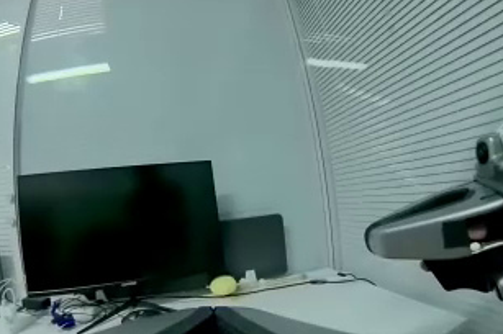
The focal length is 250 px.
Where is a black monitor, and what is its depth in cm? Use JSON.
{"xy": [143, 228], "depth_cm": 73.4}
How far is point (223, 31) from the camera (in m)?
1.047
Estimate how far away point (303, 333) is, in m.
0.074
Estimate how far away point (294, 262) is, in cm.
98.3
